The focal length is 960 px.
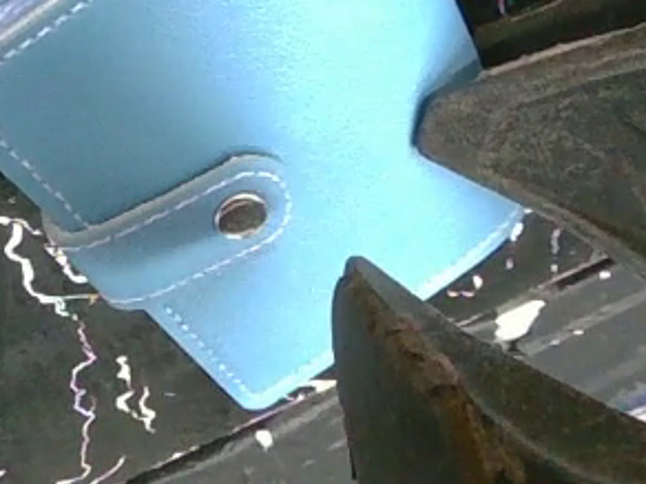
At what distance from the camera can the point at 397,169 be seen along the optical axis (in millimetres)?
178

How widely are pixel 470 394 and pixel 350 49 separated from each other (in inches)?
3.12

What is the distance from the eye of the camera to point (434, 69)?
169 mm

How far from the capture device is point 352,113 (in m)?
0.166

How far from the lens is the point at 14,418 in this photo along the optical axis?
0.205 m

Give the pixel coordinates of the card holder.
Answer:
[233, 38]

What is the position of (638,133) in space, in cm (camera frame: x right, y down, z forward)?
(4.8, -1.7, 15.5)

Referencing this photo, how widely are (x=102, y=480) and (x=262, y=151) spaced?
10.9 cm

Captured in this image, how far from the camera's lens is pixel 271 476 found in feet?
0.852

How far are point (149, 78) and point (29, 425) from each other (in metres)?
0.101

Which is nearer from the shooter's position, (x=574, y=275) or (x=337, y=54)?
(x=337, y=54)

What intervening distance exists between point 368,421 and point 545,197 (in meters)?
0.064

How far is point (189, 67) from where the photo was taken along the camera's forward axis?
0.145m

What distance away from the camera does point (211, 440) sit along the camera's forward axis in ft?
0.777

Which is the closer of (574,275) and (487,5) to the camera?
(487,5)

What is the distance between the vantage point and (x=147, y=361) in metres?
0.212

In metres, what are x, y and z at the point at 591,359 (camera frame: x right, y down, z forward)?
(0.074, 0.032, 0.286)

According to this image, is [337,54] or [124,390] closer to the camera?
[337,54]
